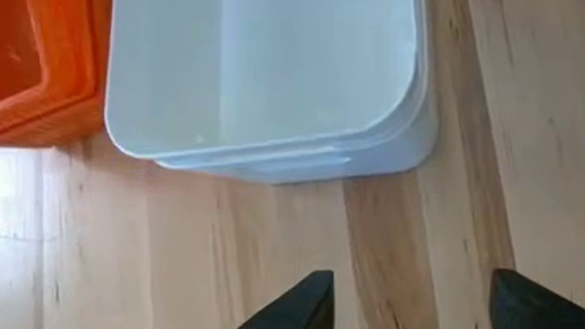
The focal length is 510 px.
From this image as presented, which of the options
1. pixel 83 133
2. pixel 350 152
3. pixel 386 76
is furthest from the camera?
pixel 83 133

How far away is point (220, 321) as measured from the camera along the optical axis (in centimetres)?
31.3

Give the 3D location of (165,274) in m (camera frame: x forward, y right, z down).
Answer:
(0.337, -0.080, 0.071)

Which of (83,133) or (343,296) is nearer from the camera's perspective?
(343,296)

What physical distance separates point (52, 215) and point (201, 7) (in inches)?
7.27

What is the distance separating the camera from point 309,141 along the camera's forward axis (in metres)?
0.204

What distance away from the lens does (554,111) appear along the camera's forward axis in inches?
10.15

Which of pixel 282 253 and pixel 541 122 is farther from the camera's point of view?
pixel 282 253

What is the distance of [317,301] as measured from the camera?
0.087 meters

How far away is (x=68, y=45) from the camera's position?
1.035ft

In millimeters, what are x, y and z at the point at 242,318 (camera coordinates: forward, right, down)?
(308, -29, 92)

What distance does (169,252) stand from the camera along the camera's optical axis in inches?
13.36

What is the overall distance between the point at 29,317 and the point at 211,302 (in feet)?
0.475

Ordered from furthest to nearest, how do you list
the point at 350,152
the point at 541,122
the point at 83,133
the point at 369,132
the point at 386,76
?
1. the point at 83,133
2. the point at 386,76
3. the point at 541,122
4. the point at 350,152
5. the point at 369,132

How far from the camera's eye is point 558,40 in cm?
26.5

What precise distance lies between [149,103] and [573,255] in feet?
0.730

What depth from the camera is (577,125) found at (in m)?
0.251

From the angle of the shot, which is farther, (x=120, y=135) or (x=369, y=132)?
(x=120, y=135)

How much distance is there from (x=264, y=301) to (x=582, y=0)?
24.7 cm

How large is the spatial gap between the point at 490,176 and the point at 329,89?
11.0cm

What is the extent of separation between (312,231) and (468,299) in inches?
3.85

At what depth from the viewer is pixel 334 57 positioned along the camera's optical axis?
0.319 m

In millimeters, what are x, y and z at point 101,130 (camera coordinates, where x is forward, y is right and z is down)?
(384, -130, -23)
